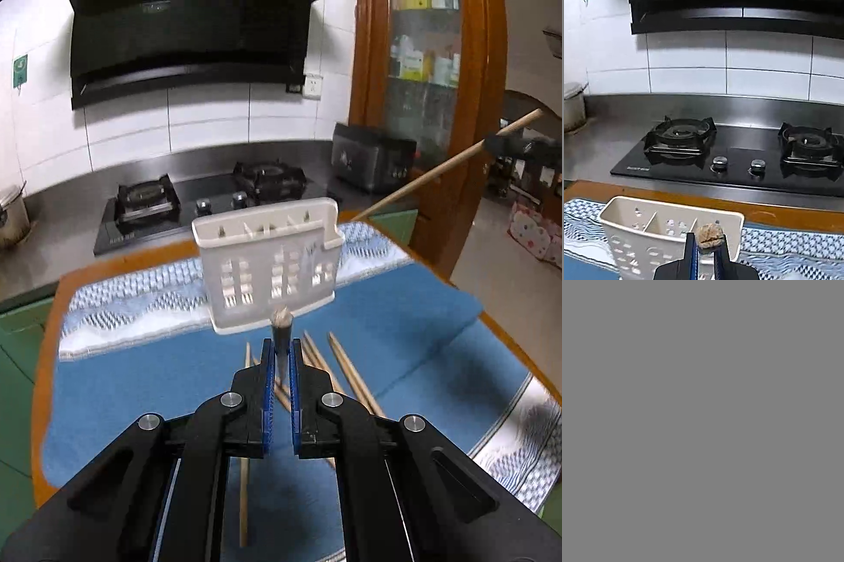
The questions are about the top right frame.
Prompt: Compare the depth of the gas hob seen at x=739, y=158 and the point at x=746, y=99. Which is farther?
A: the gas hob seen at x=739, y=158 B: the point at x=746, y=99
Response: B

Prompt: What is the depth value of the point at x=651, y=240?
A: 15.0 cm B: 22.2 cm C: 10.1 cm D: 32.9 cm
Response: D

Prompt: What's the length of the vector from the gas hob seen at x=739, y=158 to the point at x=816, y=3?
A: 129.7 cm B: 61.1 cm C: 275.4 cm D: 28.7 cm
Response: B

